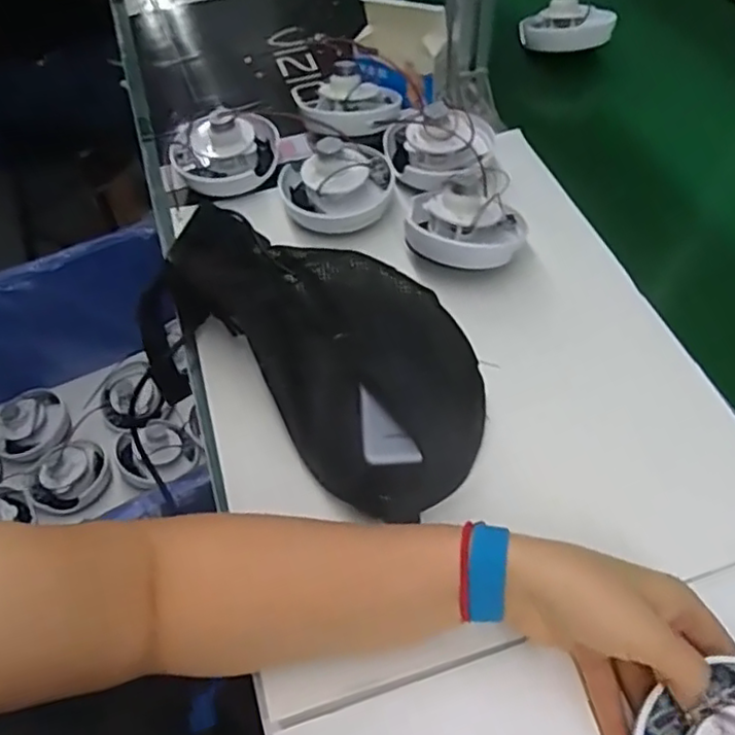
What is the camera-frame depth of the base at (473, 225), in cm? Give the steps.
Edges: (404, 225), (526, 225)
Real size parallel to the image plane ≈ 10.6 cm
Apparent size = 526 - 404 = 122 px
Focal length ≈ 660 px
Depth = focal length * real size / apparent size = 660 * 10.6 / 122 = 57.3 cm
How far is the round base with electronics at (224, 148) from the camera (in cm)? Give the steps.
Edges: (168, 153), (279, 153)
Real size parallel to the image plane ≈ 11.2 cm
Apparent size = 279 - 168 = 111 px
Depth = focal length * real size / apparent size = 660 * 11.2 / 111 = 66.6 cm
